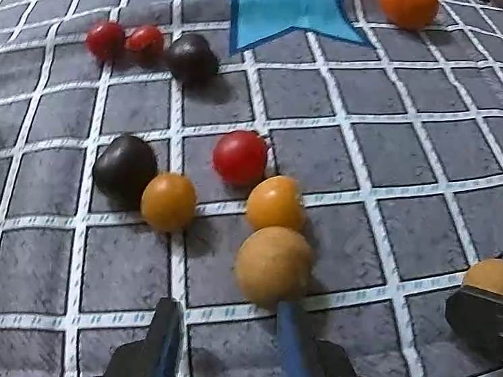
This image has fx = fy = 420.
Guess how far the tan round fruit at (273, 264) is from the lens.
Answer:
about 0.126 m
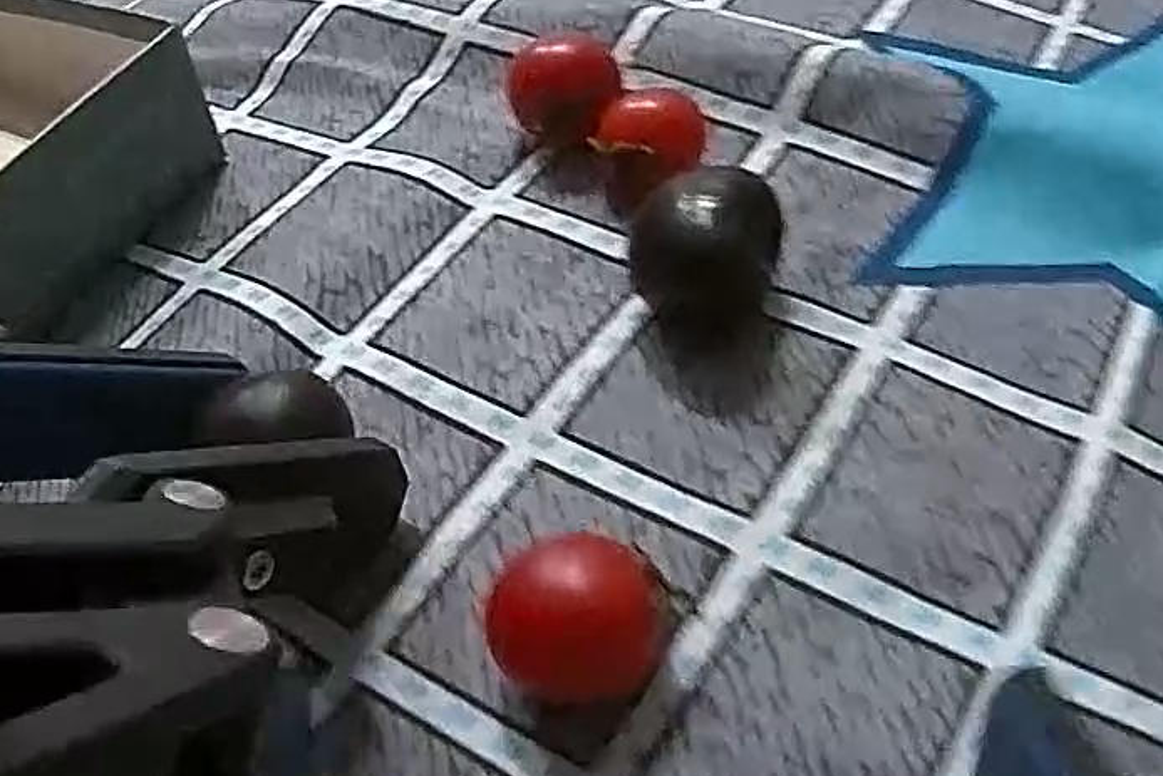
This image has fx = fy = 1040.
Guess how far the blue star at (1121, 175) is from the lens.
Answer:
about 0.180 m
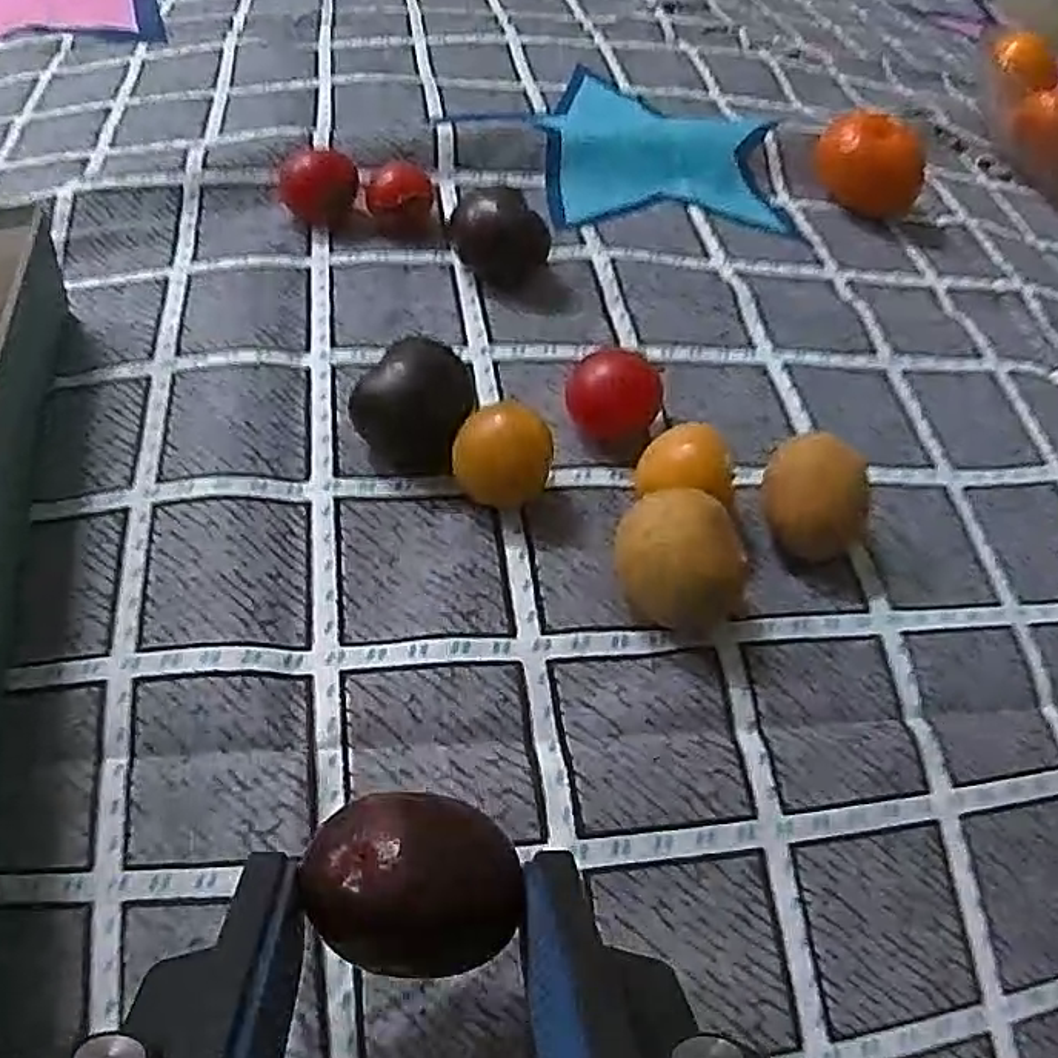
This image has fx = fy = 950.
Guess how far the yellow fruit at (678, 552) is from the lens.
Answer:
about 0.169 m
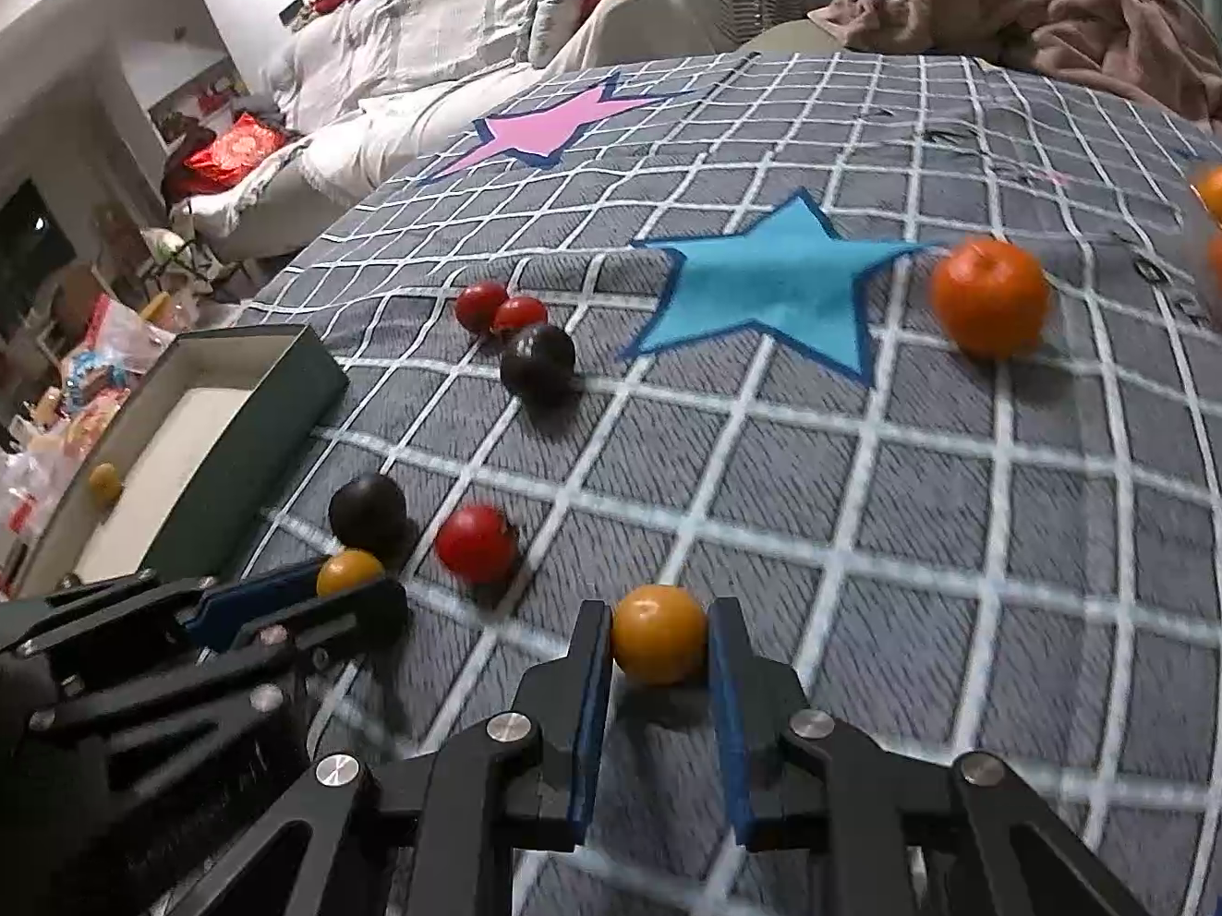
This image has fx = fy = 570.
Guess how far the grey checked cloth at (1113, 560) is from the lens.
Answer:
about 0.108 m
